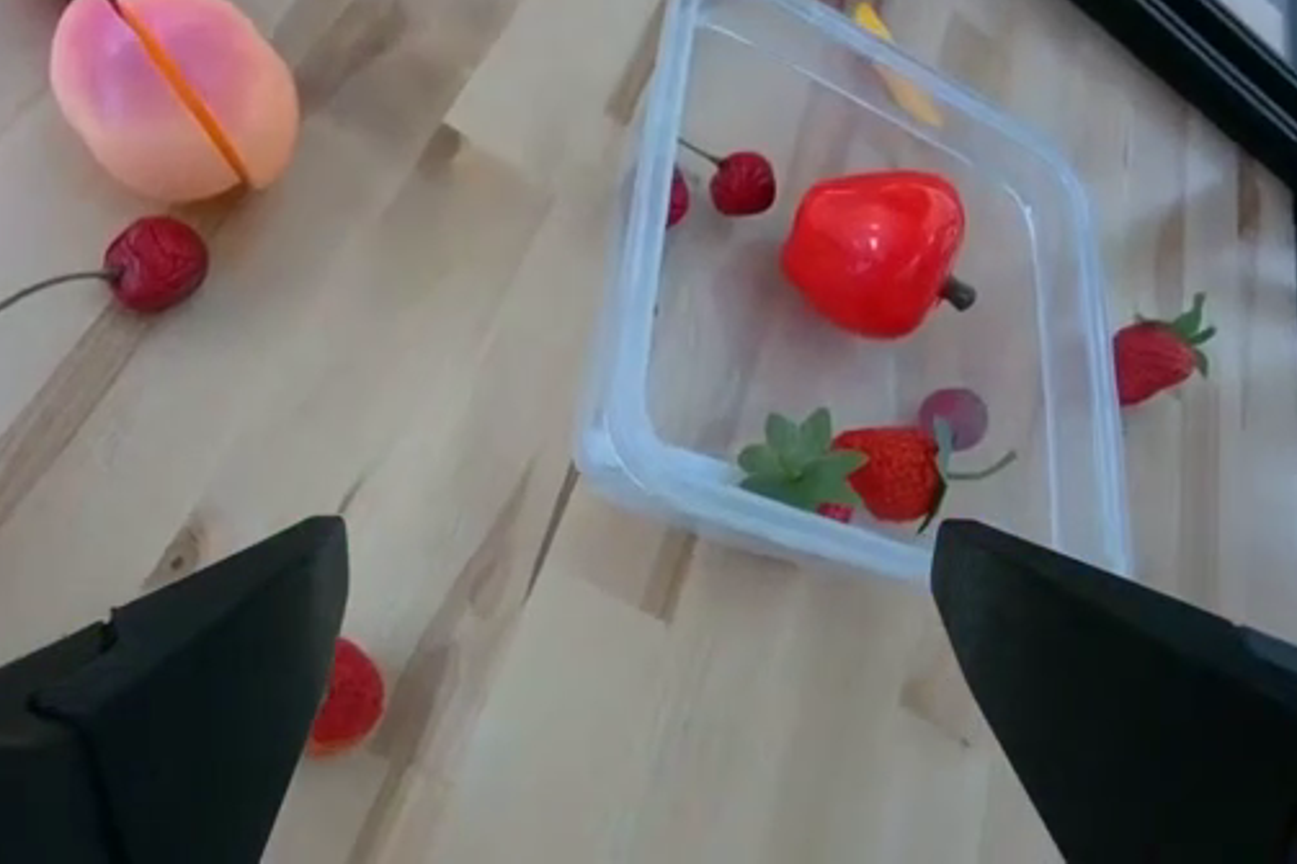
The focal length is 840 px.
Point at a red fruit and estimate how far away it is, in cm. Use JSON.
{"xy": [872, 254], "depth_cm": 27.1}
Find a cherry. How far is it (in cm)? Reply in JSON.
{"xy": [741, 181], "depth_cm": 28.7}
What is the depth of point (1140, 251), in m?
0.421
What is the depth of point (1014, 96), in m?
0.416
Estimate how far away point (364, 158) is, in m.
0.252
